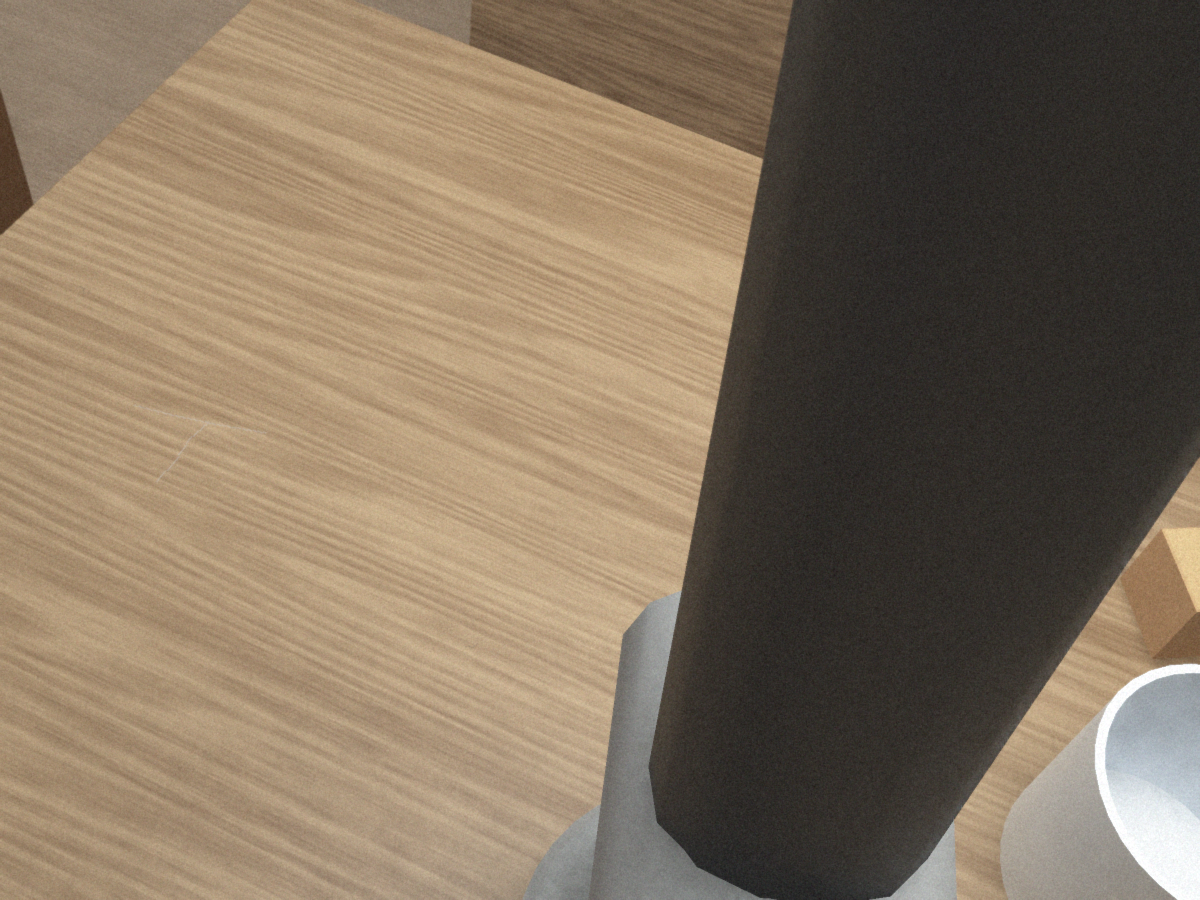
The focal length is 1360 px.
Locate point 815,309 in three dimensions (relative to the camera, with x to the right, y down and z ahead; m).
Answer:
(0.025, -0.016, 0.156)

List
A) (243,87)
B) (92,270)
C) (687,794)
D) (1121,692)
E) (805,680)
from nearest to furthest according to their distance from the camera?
1. (805,680)
2. (687,794)
3. (1121,692)
4. (92,270)
5. (243,87)

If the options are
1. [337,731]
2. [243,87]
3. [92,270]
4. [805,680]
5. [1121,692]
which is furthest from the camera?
[243,87]

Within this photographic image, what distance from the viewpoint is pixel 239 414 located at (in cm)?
54.8

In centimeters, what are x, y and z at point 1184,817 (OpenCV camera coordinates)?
(21.1, 13.3, 49.0)

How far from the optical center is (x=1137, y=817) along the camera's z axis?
0.487 m

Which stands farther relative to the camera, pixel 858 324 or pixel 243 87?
pixel 243 87

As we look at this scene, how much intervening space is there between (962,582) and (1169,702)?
31.9 centimetres

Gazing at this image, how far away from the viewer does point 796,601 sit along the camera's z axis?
19.4 cm

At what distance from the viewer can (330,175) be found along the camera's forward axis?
636mm

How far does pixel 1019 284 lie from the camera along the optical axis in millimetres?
133

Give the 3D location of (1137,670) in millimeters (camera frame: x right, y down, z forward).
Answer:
(210, 86, 529)

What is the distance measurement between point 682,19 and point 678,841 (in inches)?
30.50

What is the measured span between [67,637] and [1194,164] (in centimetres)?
44.6

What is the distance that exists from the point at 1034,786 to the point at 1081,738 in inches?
1.58

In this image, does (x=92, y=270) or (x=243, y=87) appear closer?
(x=92, y=270)

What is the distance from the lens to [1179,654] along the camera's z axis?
0.531 meters

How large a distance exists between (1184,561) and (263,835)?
35.0 centimetres

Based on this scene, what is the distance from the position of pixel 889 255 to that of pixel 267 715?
38.2cm

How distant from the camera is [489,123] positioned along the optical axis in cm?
67.1

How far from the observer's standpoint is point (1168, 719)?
46.3 cm

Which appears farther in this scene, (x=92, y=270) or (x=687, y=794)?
(x=92, y=270)

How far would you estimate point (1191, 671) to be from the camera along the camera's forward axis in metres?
0.436
